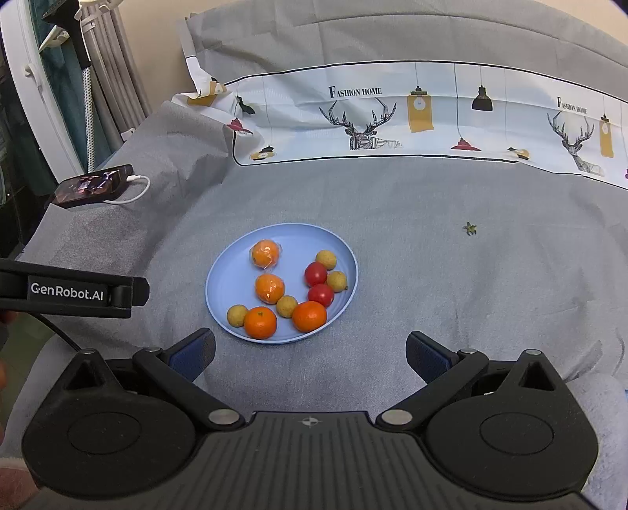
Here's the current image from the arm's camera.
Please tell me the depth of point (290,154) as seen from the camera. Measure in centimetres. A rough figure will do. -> ~67cm.
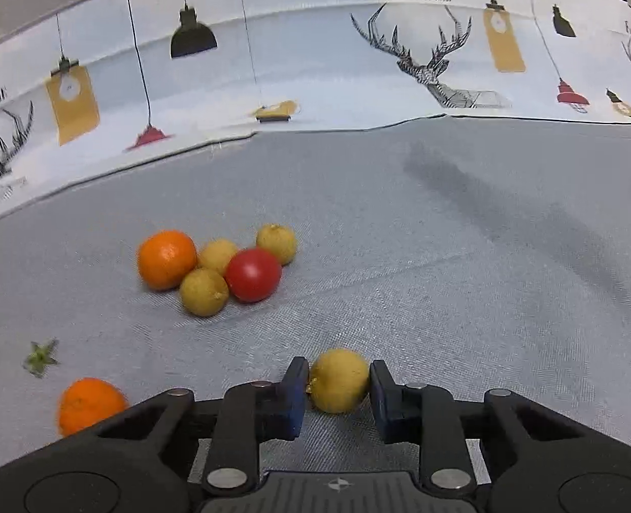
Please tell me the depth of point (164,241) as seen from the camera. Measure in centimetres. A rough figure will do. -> ~22cm.
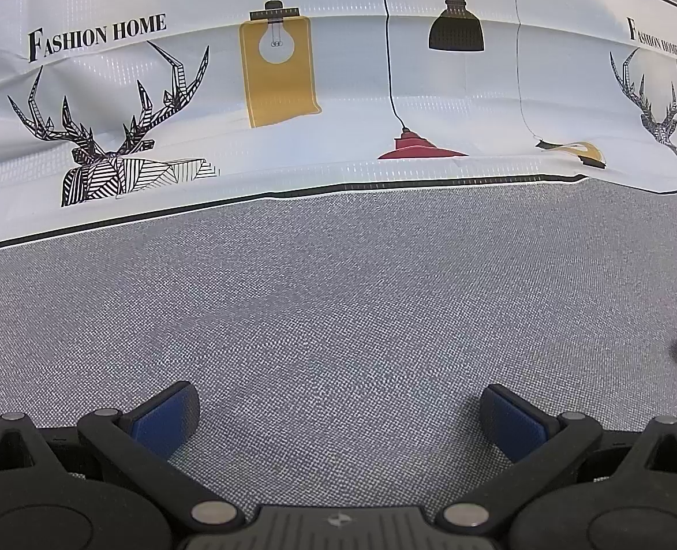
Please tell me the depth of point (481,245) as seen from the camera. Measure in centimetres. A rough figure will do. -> ~23cm.
